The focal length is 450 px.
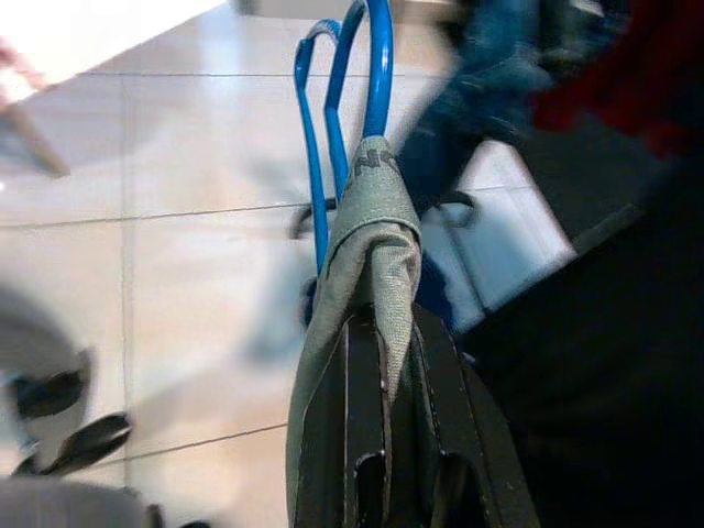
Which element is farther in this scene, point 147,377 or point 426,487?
point 147,377

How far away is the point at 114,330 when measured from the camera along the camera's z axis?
979 mm

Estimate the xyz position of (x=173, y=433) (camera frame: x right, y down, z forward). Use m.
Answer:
(-0.360, 0.353, 0.889)

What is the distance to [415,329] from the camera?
83 mm

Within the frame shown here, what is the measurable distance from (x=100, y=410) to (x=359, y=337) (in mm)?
995

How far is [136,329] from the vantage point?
99.0 centimetres

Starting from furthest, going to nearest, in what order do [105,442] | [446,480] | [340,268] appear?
[105,442], [340,268], [446,480]

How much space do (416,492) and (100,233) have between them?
4.027ft

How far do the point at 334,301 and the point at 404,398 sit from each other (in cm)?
2.9

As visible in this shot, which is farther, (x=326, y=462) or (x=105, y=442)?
(x=105, y=442)

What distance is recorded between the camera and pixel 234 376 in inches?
38.12

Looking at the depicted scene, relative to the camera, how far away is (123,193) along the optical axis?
119.4cm

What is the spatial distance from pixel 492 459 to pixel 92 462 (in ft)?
3.176

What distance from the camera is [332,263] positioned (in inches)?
3.97

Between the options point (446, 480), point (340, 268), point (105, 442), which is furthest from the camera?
point (105, 442)

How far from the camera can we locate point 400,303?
84 millimetres

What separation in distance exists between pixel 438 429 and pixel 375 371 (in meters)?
0.014

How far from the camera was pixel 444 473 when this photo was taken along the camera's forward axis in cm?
6.4

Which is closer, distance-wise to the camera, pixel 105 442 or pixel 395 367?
pixel 395 367

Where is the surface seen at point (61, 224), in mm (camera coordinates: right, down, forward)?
(-724, -82, 1101)

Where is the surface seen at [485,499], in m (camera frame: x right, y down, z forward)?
(0.018, 0.033, 0.061)

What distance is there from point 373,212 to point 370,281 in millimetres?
15

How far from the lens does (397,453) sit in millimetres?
72
